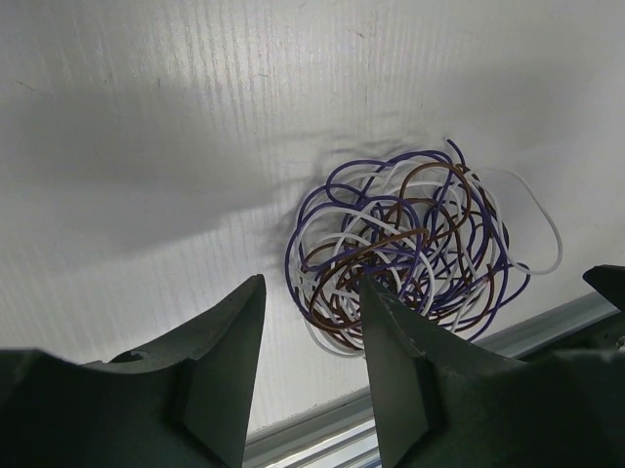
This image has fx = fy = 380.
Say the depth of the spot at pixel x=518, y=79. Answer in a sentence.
That's 20.6 cm.

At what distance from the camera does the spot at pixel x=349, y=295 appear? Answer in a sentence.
That's 19.4 cm.

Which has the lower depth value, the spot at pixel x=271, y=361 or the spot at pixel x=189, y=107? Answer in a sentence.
It's the spot at pixel x=189, y=107.

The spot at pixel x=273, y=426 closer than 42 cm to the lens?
yes

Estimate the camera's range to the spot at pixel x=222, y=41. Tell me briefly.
Around 14.2 cm.

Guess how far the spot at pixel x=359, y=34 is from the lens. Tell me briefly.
16.1 cm from the camera.

